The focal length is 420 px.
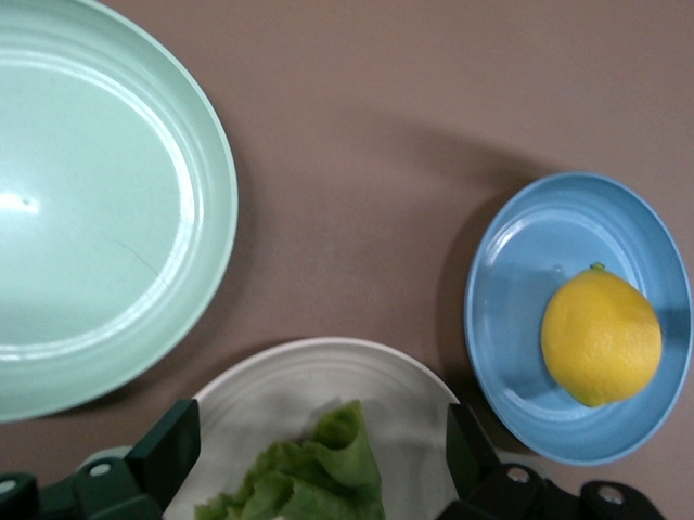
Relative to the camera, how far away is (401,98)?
0.275 metres

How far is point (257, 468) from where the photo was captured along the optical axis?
22.1cm

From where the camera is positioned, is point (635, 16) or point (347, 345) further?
point (635, 16)

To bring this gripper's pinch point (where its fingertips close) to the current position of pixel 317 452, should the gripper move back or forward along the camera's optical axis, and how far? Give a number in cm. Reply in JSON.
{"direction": "forward", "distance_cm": 4.7}

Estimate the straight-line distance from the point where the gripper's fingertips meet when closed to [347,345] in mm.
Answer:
64

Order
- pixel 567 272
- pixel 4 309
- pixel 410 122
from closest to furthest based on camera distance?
pixel 4 309
pixel 410 122
pixel 567 272

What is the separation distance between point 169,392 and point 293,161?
0.145m

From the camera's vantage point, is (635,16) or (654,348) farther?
(635,16)

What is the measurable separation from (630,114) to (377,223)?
0.247 metres

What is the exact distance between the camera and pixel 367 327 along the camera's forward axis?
0.258 metres

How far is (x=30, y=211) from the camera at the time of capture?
0.664 ft

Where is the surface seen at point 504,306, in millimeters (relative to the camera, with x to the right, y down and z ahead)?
(105, 28, 286)

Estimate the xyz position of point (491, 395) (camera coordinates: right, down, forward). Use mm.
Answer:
(87, 81, 257)

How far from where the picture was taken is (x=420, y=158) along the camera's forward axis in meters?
0.277

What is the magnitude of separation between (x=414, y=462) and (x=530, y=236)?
170 millimetres

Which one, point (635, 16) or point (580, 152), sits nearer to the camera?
point (580, 152)

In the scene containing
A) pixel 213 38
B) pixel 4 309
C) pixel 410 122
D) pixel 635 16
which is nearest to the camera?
pixel 4 309

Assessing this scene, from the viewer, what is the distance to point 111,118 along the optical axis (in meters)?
0.215

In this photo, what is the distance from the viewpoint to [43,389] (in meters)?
0.188

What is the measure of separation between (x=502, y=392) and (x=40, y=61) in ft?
1.057

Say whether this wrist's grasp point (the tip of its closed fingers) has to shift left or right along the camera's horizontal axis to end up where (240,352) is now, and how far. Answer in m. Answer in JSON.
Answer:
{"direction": "left", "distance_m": 0.051}

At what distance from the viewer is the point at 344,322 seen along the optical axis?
0.831ft

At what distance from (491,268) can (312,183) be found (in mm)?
132

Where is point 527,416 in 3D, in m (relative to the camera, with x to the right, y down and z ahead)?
(0.120, 0.103, 0.282)

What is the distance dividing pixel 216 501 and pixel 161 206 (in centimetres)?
15.7

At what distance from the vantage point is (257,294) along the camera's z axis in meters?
0.237

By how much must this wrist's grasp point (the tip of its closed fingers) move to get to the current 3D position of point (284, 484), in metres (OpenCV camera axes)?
(-0.022, 0.047, 0.042)
